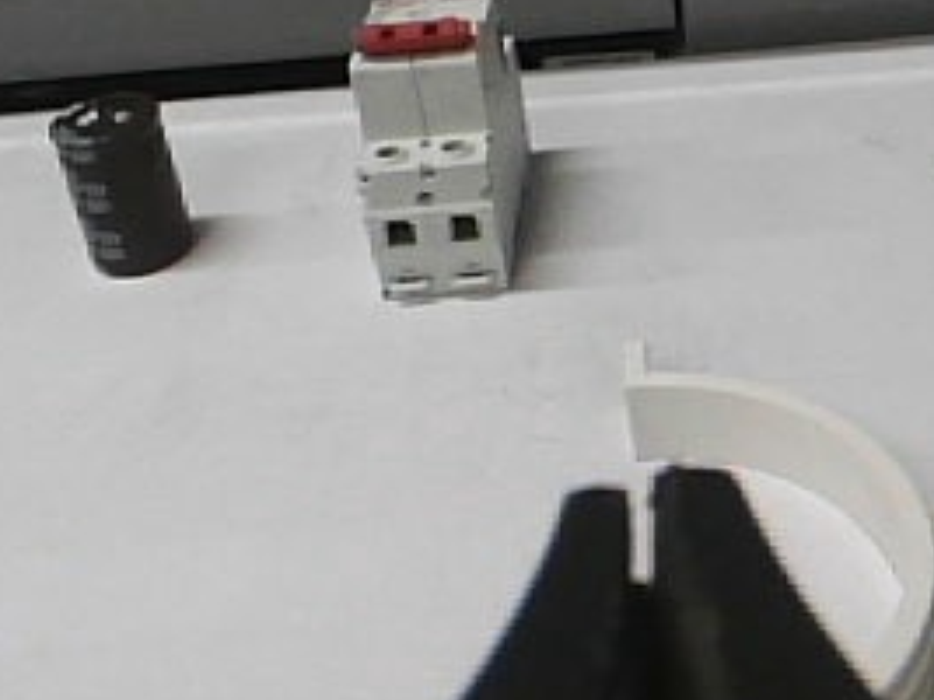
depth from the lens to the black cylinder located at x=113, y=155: 19 in
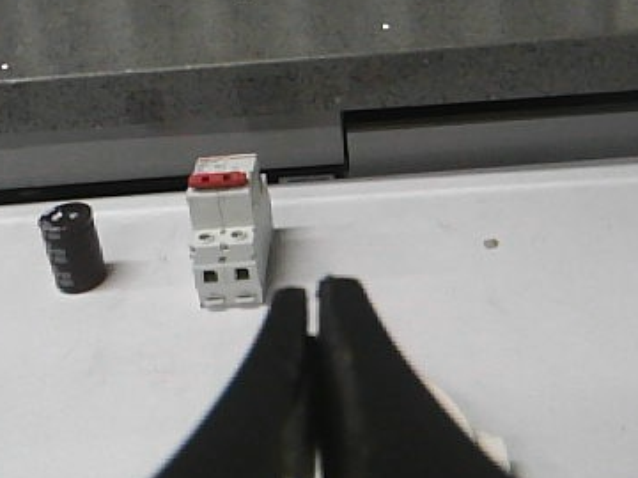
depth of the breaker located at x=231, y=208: 19 in
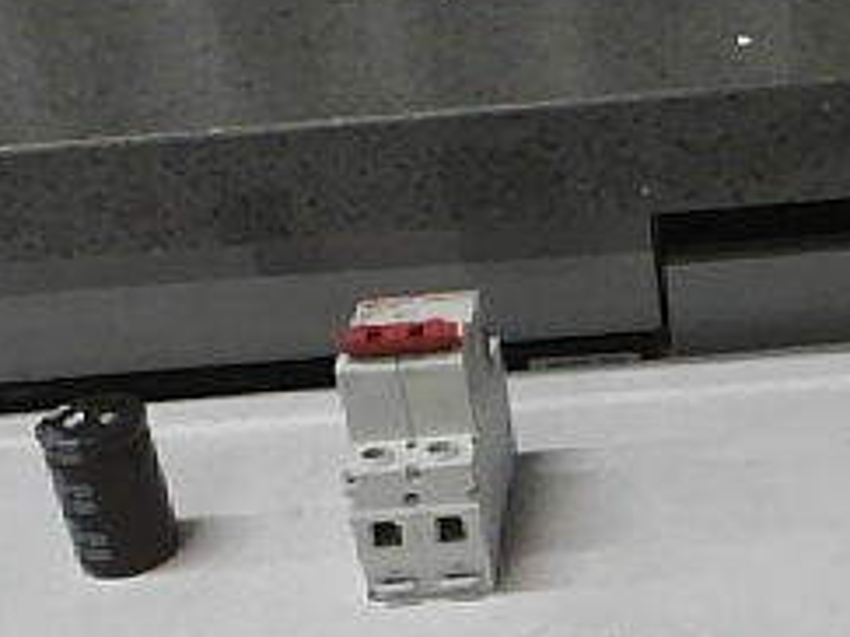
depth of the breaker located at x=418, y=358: 18 in
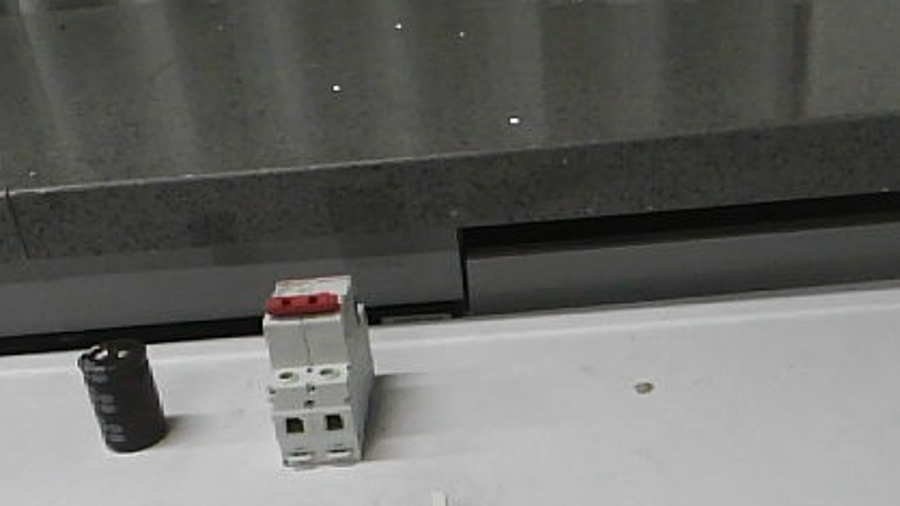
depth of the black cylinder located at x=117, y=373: 19 in
